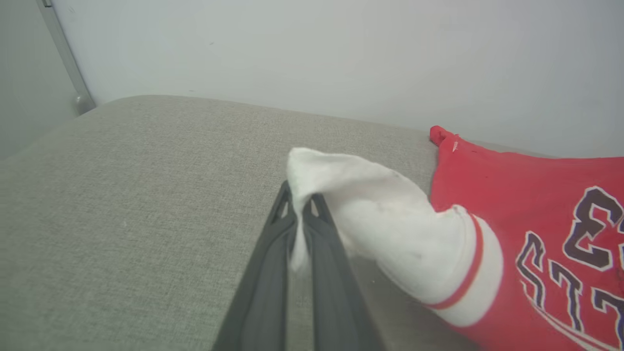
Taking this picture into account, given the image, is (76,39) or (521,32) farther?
(76,39)

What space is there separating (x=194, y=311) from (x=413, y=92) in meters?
0.55

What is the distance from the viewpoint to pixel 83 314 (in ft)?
0.44

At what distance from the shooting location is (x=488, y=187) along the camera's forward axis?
265mm

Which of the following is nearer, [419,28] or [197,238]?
[197,238]

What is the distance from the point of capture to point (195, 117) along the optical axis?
33.8 centimetres

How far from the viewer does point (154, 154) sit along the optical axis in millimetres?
255

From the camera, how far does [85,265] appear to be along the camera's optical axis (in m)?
0.15

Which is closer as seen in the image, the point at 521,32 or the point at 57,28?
the point at 521,32

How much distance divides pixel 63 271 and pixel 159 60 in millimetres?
533

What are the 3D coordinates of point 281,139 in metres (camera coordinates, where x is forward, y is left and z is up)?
(0.309, 0.038, 0.034)

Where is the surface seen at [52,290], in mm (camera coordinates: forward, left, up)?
(141, 164, -80)

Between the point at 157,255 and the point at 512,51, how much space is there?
0.65 m

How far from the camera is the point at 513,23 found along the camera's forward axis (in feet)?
1.40

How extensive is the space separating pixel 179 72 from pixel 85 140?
345 mm

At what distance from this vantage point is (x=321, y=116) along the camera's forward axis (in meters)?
0.39

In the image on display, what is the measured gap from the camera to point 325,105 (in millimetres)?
563

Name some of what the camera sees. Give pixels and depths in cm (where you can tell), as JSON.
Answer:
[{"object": "white cloth", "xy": [370, 215]}, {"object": "grey strip", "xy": [63, 54], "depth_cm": 52.9}, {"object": "pale wall", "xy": [341, 49], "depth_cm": 48.6}]
